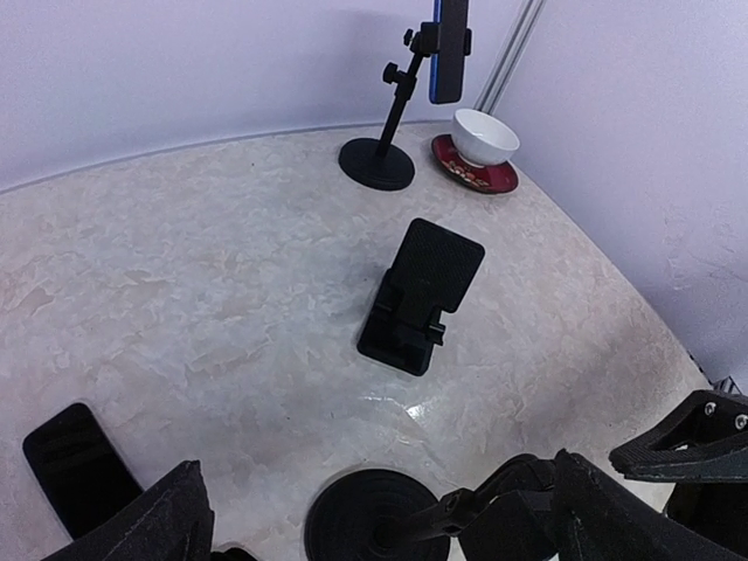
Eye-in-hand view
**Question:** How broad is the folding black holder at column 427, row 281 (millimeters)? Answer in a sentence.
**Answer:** It measures about 64 mm.

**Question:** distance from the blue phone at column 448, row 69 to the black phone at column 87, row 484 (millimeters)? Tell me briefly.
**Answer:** Looks like 527 mm.

